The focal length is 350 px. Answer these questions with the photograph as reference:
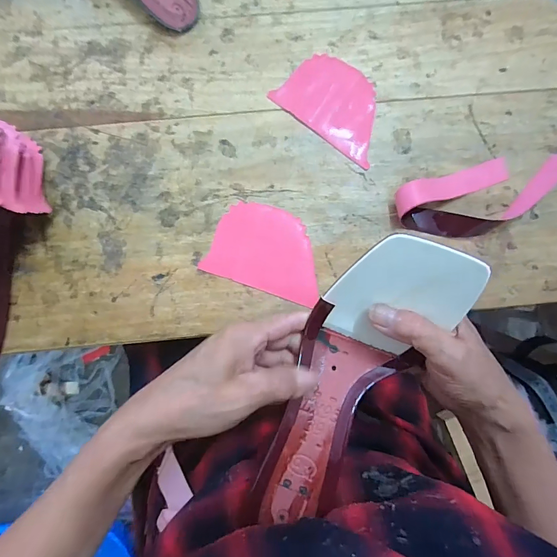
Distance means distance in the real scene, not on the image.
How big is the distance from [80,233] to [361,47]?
0.38m

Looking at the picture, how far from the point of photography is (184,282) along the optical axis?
1.208ft

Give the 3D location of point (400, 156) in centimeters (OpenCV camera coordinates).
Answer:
(13.6, -13.5, 39.3)

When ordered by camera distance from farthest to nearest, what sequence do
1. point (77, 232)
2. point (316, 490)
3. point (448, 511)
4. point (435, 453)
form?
point (435, 453), point (77, 232), point (316, 490), point (448, 511)

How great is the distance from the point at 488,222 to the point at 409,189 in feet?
0.32

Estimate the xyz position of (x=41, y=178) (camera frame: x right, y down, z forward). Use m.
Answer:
(-0.244, -0.103, 0.365)

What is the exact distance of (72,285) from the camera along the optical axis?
0.36m

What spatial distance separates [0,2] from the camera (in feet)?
1.34

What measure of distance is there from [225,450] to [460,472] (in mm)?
270

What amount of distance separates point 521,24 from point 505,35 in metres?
0.03

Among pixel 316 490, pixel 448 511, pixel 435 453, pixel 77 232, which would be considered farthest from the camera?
pixel 435 453

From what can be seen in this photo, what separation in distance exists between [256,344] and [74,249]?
251mm

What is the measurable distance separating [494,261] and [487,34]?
0.27 m

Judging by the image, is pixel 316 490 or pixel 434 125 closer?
pixel 316 490

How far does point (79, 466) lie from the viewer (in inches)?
8.59

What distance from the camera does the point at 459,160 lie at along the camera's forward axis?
1.292ft

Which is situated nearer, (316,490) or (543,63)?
(316,490)

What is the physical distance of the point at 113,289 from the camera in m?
0.37

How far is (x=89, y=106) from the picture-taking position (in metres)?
0.39

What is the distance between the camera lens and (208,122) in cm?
39.3

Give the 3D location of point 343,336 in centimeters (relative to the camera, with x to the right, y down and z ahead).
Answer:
(5.0, 4.5, 27.3)

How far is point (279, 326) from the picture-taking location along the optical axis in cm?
25.5

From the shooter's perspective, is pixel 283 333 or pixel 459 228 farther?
pixel 459 228
